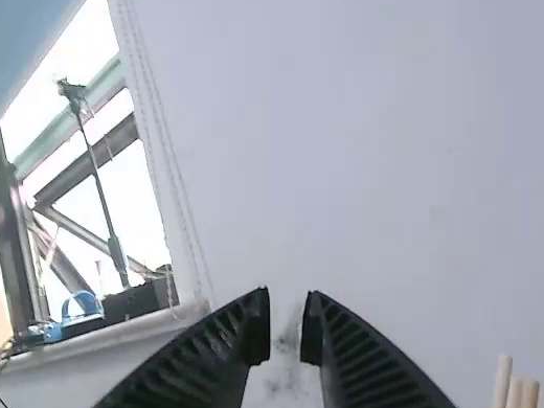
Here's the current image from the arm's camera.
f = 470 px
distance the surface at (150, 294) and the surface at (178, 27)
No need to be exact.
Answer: approximately 39 cm
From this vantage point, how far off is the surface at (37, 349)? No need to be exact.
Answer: approximately 94 cm
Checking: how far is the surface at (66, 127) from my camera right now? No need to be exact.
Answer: approximately 129 cm
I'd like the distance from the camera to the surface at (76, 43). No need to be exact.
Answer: approximately 99 cm
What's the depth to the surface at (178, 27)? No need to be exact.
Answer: approximately 64 cm
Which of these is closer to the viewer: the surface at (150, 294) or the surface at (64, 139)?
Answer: the surface at (150, 294)
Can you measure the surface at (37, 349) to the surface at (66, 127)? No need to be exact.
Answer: approximately 60 cm
